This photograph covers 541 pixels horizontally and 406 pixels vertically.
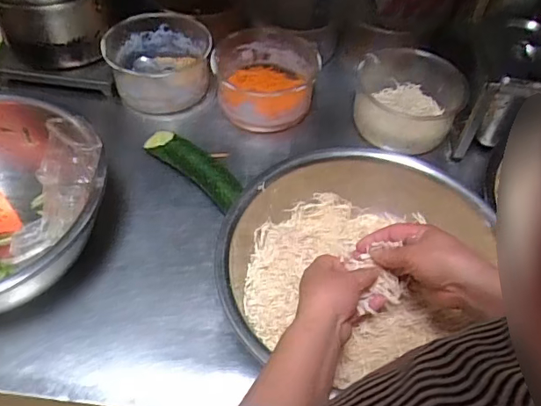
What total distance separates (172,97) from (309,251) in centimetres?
38.2

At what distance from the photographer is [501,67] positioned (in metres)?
0.814

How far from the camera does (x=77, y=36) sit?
84.9 centimetres

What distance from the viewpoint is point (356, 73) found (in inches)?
34.70

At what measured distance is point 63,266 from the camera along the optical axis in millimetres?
603

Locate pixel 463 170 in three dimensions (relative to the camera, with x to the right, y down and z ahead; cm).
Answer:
(32.2, -5.5, 85.4)

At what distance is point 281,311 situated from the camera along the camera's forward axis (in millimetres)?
610

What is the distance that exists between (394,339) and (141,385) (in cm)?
29.7

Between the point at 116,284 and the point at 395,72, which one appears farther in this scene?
the point at 395,72

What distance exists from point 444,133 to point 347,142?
0.564 ft

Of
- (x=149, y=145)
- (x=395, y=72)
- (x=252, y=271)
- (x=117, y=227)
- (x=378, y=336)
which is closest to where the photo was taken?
(x=378, y=336)

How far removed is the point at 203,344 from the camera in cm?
62.2

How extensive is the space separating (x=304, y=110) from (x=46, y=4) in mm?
440

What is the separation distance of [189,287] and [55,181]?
0.240m

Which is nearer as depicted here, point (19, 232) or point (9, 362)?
point (9, 362)

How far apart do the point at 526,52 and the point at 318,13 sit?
41.4 centimetres

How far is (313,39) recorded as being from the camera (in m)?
0.925

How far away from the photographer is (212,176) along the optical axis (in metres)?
0.735

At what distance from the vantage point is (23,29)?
837mm

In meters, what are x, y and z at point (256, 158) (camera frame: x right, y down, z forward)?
(-0.022, -0.073, 0.843)

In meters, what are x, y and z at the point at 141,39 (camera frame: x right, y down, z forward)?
(-0.230, -0.291, 0.914)

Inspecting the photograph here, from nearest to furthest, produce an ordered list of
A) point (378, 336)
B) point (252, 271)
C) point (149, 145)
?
point (378, 336), point (252, 271), point (149, 145)

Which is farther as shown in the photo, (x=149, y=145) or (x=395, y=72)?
(x=395, y=72)
